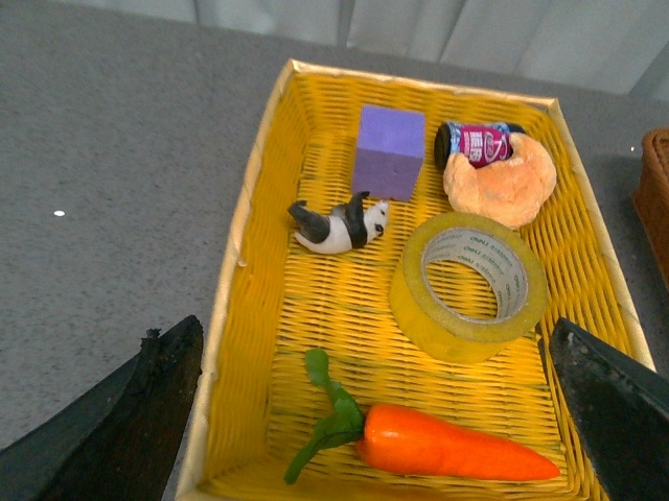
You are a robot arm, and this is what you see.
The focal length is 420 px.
- How wide does the hand have to open to take the tape? No need to be exact.
- 118 mm
- what is distance of the brown basket near [651, 197] to the camera
No need to be exact.
- 394 mm
